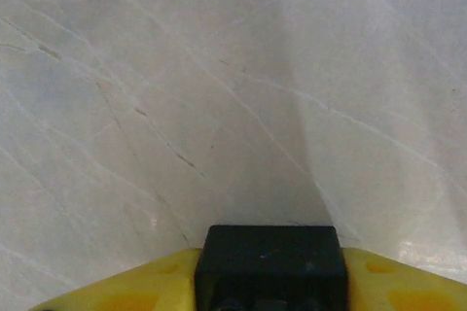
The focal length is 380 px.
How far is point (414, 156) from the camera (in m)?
0.09
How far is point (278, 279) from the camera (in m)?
0.08
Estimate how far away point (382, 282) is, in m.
0.07
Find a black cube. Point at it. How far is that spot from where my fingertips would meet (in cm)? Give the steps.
Where the fingertips would meet: pixel (271, 270), depth ≈ 9.3 cm
Black cube: pixel (271, 282), depth ≈ 7.7 cm
Forward = object depth − fingertip depth = 7.7 − 9.3 = -1.6 cm
Right of the fingertips ≈ 0.0 cm
Down from the fingertips ≈ -0.3 cm
Straight-line distance = √(forward² + right² + down²) = √((-1.6)² + 0.0² + (-0.3)²) = 1.6 cm
